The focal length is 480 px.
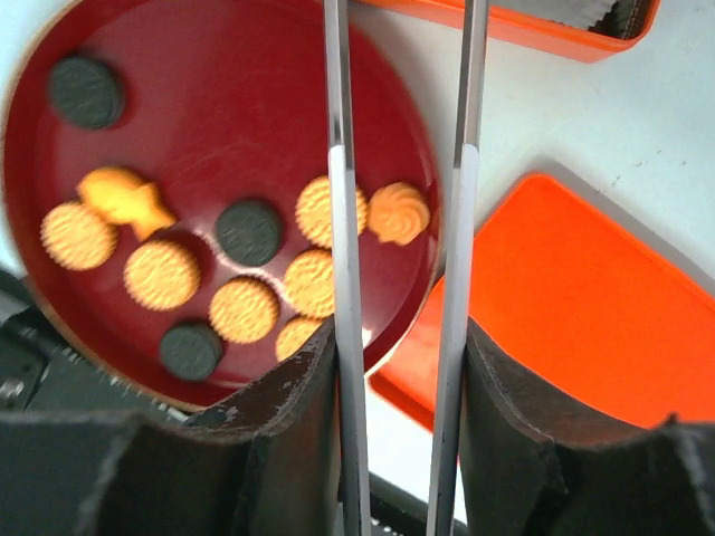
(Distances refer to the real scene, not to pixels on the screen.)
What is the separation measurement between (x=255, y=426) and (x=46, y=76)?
35.5 cm

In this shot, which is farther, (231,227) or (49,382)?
(49,382)

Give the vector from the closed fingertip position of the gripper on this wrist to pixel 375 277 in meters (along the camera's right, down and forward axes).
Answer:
(0.000, -0.010, 0.200)

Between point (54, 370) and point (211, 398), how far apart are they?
13.9 centimetres

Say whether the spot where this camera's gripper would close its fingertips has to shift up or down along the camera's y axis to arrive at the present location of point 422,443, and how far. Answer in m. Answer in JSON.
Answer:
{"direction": "down", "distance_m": 0.126}

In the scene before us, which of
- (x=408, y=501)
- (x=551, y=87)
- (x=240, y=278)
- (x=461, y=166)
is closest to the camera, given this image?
(x=461, y=166)

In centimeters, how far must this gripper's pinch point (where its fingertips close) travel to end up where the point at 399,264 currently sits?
19.6

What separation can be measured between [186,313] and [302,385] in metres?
0.314

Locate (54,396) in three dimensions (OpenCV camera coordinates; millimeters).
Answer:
(-249, 107, 422)

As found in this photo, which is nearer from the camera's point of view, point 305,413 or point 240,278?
point 305,413

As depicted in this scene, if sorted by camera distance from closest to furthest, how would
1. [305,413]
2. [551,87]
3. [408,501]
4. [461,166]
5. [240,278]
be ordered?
[305,413] < [461,166] < [551,87] < [240,278] < [408,501]

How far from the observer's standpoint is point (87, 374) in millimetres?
412

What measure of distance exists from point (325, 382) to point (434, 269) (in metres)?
0.239

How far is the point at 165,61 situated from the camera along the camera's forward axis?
1.079 ft

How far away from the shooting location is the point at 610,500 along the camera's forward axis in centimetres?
4.2

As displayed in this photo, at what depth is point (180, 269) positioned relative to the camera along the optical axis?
344 millimetres

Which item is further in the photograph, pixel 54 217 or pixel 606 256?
pixel 54 217

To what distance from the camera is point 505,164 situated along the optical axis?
12.45 inches

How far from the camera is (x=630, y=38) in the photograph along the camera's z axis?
9.50 inches

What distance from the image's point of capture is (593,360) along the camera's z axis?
1.126 ft

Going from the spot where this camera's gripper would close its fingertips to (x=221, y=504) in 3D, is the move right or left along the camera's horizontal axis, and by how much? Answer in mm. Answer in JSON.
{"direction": "left", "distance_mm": 28}

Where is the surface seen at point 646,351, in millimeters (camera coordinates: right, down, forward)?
(214, 62, 335)

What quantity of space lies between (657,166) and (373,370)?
239mm

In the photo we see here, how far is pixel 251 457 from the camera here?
5.1 centimetres

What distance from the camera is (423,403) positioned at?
0.374m

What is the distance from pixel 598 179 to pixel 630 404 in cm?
17.6

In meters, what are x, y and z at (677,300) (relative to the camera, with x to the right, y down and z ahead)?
(0.229, 0.024, 0.322)
